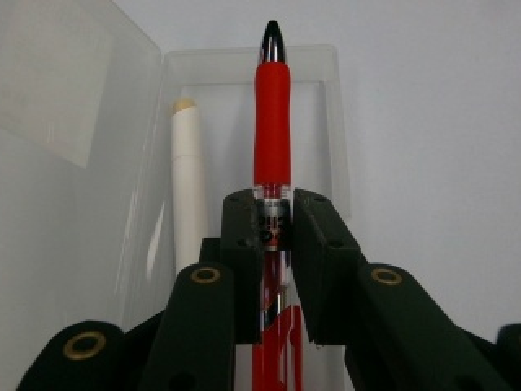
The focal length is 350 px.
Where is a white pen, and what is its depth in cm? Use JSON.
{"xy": [191, 212], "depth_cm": 13.3}
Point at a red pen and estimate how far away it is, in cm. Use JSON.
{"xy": [277, 354], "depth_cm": 8.9}
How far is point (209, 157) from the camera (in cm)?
15.2
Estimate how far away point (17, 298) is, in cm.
9.3
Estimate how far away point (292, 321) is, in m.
0.090
